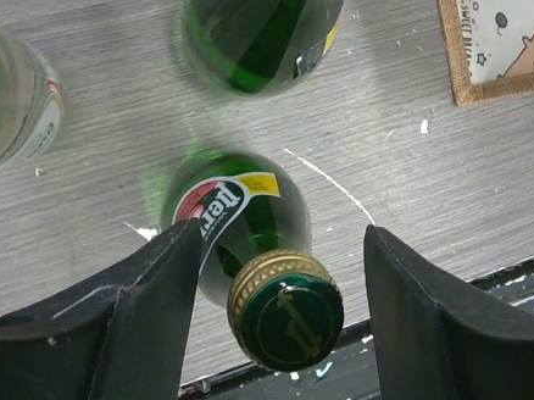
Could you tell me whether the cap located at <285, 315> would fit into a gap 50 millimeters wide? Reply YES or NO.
YES
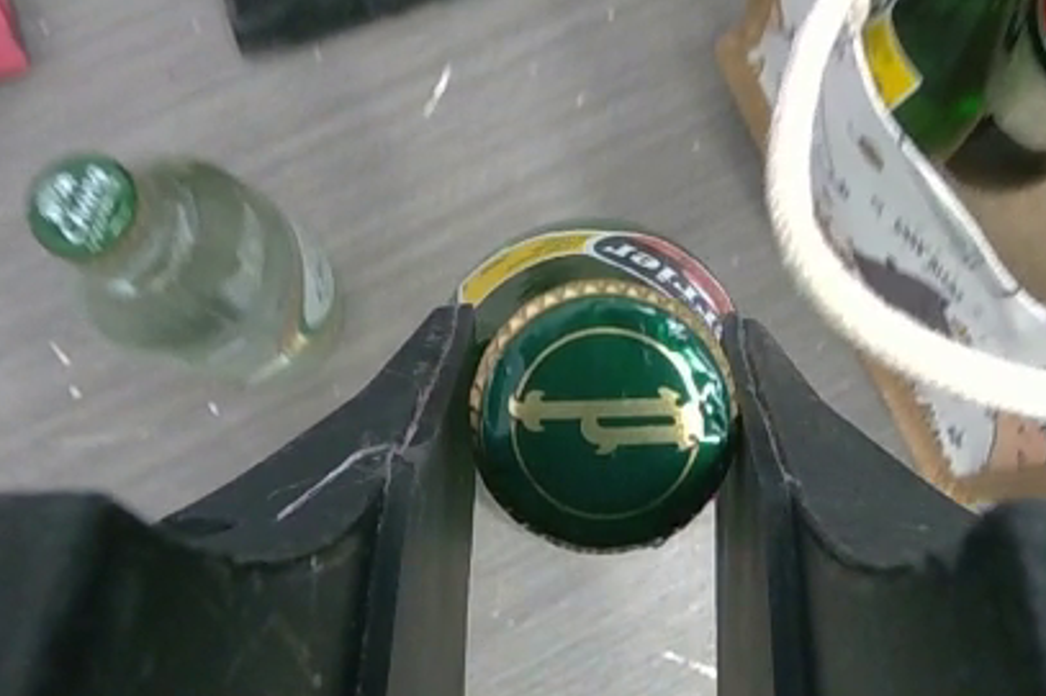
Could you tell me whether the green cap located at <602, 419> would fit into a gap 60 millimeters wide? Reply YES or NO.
YES
